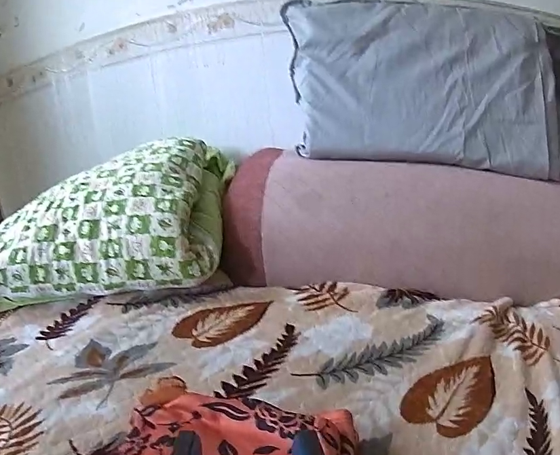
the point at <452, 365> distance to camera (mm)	499
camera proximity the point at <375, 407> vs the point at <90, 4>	point at <375, 407>
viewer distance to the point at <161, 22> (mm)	969
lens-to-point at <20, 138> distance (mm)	1134
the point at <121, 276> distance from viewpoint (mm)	669
